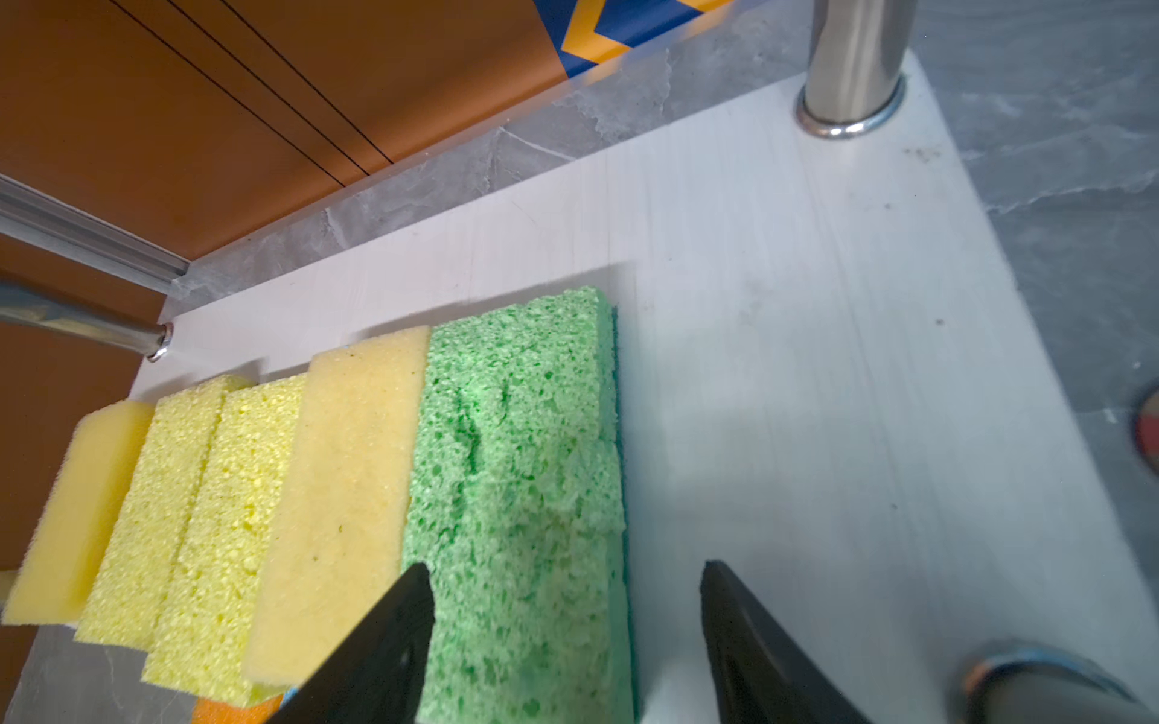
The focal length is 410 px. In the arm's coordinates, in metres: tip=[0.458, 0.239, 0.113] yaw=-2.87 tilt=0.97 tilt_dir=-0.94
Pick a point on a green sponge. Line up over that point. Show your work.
Green sponge: pixel (517, 499)
Where the gripper would land: (586, 577)
Offset right in the image ≈ -0.022 m
Offset up in the image ≈ 0.019 m
Image right, in the arm's axes = (cos(yaw), sin(yaw)) = (cos(-2.87), sin(-2.87)) = (-0.963, -0.268)
Image up, in the arm's axes = (-sin(yaw), cos(yaw)) = (0.268, -0.963)
Move = offset right × image right + offset up × image up = -0.022 × (-0.963, -0.268) + 0.019 × (0.268, -0.963) = (0.026, -0.012) m
Goal = tip + move = (0.458, 0.239) + (0.026, -0.012) = (0.484, 0.227) m
Length of the move = √(0.026² + (-0.012)²) = 0.029 m
Lined up before moving (within 0.02 m)? 0.029 ≥ 0.02, so no
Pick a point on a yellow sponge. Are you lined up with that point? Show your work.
Yellow sponge: pixel (118, 616)
Where the gripper would land: (586, 577)
Offset right in the image ≈ -0.249 m
Offset up in the image ≈ -0.023 m
Image right, in the arm's axes = (cos(yaw), sin(yaw)) = (cos(-2.87), sin(-2.87)) = (-0.963, -0.268)
Image up, in the arm's axes = (-sin(yaw), cos(yaw)) = (0.268, -0.963)
Move = offset right × image right + offset up × image up = -0.249 × (-0.963, -0.268) + (-0.023) × (0.268, -0.963) = (0.234, 0.089) m
Goal = tip + move = (0.458, 0.239) + (0.234, 0.089) = (0.692, 0.328) m
Length of the move = √(0.234² + 0.089²) = 0.250 m
Lined up (within 0.02 m)? 0.250 ≥ 0.02, so no
